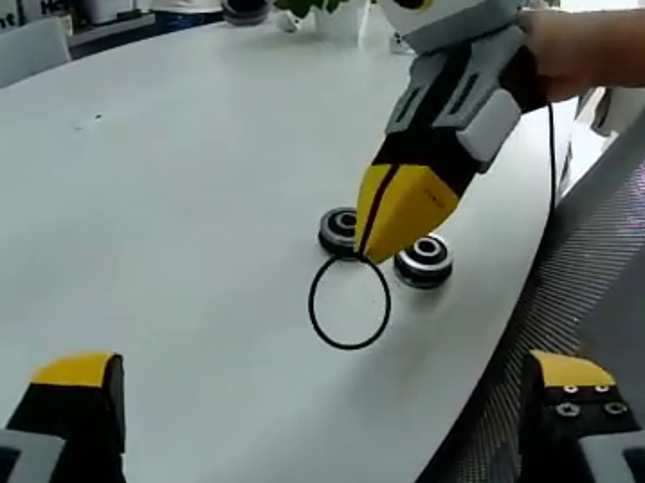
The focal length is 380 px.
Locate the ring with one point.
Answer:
(314,309)

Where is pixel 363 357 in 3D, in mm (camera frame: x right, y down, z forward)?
(23, 70, 219)

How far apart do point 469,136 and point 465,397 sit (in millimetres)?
143

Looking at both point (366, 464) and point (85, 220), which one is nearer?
point (366, 464)

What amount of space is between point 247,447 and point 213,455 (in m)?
0.018

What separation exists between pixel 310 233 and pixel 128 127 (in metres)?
0.341

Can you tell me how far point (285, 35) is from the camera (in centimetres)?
93.9

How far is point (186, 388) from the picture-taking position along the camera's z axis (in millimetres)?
199

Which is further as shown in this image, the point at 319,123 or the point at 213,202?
the point at 319,123

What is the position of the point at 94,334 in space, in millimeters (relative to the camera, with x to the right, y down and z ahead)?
(-152, 67, 219)

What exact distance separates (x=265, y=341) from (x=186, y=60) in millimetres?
751

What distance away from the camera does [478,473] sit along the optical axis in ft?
0.530

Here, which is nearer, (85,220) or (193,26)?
(85,220)

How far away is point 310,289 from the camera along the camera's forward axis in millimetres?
259

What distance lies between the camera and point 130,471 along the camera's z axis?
0.155 m

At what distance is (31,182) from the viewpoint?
35.7 centimetres

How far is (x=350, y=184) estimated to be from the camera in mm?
359

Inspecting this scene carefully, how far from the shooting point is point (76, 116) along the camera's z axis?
20.14 inches
